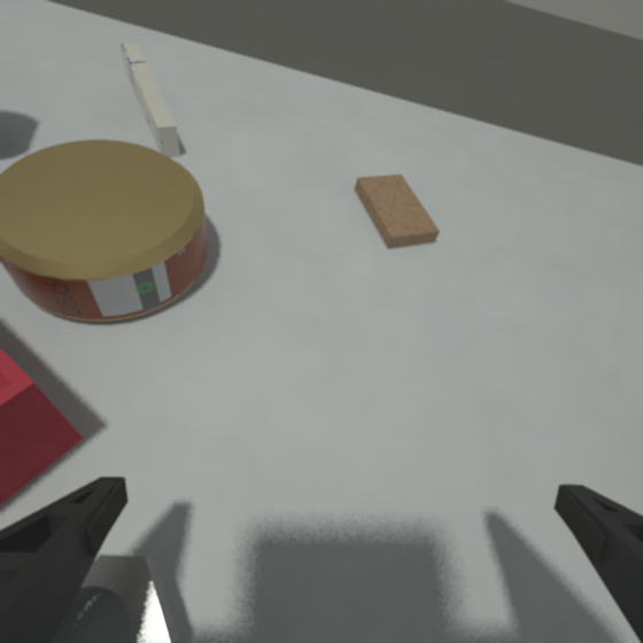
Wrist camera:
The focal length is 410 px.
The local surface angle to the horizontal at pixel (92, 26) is 0°.
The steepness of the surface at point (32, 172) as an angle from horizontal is 0°.
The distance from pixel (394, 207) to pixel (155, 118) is 6 inches.
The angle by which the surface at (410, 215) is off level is 0°.
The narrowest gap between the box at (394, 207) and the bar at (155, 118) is 4 inches.
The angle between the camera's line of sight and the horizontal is 54°.
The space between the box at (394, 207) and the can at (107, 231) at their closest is 4 inches.
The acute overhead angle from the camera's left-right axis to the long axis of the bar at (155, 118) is 64°.
